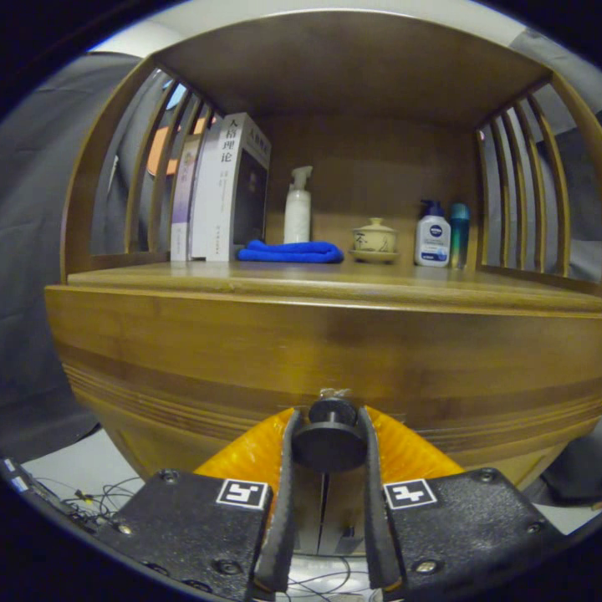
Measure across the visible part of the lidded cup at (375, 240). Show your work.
Actual size ≈ 6.8 cm
Edges: (353, 240), (396, 240)
Size in the image = 396 - 353 = 43 px
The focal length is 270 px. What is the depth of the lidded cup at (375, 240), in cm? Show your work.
Distance = focal length × actual size / size in the image = 270 × 6.8 / 43 = 42.7 cm
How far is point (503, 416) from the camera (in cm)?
15.6
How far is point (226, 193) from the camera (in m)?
0.31
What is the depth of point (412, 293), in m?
0.15
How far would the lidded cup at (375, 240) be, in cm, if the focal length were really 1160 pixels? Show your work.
Distance = focal length × actual size / size in the image = 1160 × 6.8 / 43 = 183.4 cm
